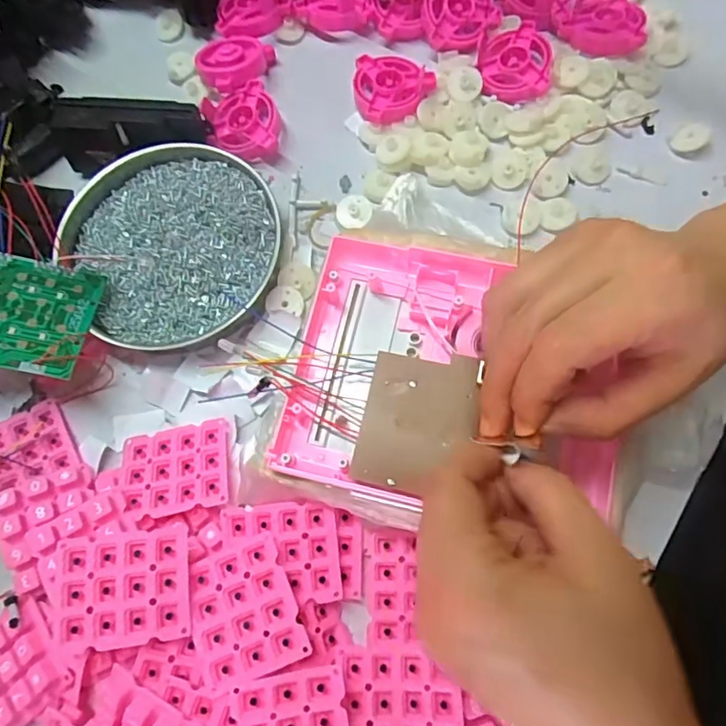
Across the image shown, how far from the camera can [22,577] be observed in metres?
0.274

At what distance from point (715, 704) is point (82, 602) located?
0.363 m

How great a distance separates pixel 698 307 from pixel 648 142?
8.55 inches

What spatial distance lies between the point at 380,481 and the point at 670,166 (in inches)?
10.72

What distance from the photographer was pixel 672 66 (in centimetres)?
36.8

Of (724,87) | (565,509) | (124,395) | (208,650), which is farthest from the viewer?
(724,87)

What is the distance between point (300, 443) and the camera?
0.925 feet

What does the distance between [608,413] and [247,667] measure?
0.645 feet

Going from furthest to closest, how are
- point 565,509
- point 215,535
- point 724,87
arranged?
1. point 724,87
2. point 215,535
3. point 565,509

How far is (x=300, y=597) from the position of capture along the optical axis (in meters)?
0.274

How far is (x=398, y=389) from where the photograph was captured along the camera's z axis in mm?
281

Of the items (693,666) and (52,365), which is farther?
(693,666)

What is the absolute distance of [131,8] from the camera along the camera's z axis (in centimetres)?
42.2

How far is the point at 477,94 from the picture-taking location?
365 mm

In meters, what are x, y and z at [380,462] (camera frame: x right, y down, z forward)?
(0.009, 0.050, 0.272)

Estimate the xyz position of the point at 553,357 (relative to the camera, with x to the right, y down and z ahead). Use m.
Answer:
(0.069, -0.002, 0.198)

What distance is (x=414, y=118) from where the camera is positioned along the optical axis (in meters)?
0.361

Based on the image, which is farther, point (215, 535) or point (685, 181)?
point (685, 181)

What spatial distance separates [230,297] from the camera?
33.8cm

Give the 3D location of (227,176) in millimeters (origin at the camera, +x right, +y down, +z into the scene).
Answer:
(-86, -118, 346)

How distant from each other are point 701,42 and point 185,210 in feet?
1.190

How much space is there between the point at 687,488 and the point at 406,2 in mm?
360

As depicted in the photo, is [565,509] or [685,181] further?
[685,181]
